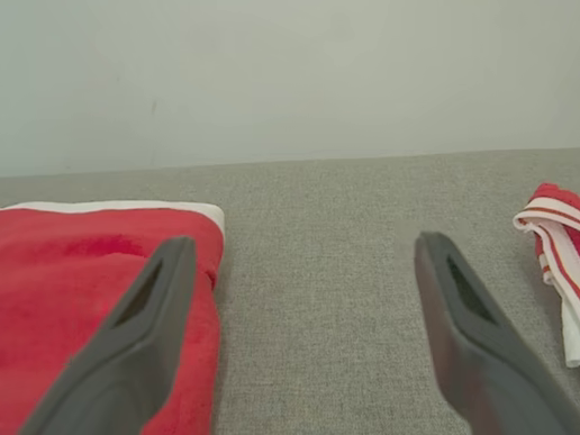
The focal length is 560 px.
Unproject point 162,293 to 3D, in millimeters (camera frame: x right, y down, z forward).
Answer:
(-21, 13, 93)

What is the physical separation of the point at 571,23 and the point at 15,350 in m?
0.60

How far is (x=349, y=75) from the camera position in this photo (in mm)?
615

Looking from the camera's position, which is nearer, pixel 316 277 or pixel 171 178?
pixel 316 277

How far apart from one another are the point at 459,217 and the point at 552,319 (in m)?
0.11

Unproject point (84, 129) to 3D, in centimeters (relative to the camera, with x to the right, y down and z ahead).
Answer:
(-24.0, -10.3, 66.1)

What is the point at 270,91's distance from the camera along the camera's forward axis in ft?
2.06

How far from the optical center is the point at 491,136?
2.099 ft

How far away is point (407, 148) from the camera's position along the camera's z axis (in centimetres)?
65.2

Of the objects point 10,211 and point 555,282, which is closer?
point 555,282

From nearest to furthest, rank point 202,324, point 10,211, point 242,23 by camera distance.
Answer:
point 202,324
point 10,211
point 242,23

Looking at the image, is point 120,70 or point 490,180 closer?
point 490,180

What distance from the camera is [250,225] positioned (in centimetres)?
36.9

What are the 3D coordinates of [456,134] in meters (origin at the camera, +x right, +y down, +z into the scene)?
(0.197, -0.099, 0.641)

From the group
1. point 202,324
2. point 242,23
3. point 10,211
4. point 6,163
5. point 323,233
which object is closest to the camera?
point 202,324

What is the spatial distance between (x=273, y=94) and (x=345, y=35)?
103 millimetres

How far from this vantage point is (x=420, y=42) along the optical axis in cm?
59.2

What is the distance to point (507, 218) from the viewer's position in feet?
1.17

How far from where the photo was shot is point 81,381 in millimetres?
76

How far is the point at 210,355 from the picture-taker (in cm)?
24.0

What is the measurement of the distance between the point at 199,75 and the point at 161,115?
6.7 centimetres

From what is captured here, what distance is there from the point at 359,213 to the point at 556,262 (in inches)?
5.72

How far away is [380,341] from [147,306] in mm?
193
